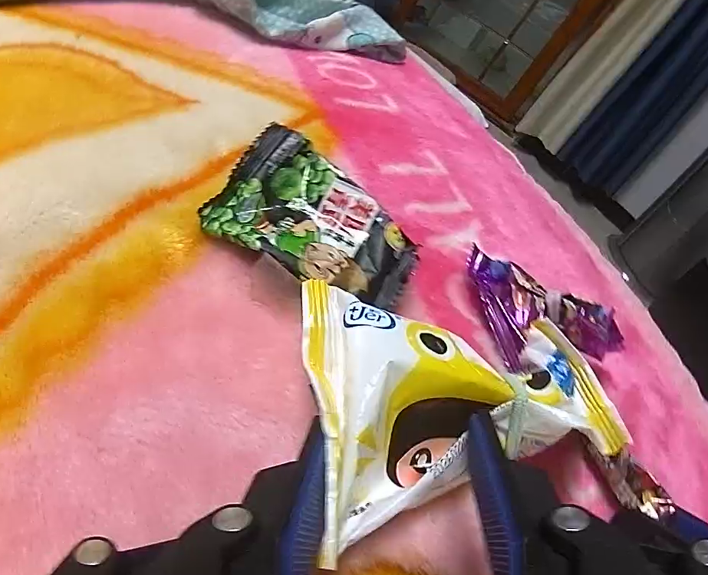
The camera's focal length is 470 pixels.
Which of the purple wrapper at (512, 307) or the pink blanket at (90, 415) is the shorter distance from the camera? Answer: That would be the pink blanket.
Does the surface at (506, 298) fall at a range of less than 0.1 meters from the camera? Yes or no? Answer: no
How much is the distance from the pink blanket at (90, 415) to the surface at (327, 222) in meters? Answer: Around 0.102 meters, point to point.
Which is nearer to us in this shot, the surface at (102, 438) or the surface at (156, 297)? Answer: The surface at (102, 438) is the nearer one.
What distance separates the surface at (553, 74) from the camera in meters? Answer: Looks like 1.853 meters.
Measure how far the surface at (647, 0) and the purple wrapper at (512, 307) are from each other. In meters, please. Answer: Around 1.929 meters.
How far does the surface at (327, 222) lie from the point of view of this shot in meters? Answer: It's about 0.167 meters away.
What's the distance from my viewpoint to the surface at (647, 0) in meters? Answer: Approximately 1.325 meters.
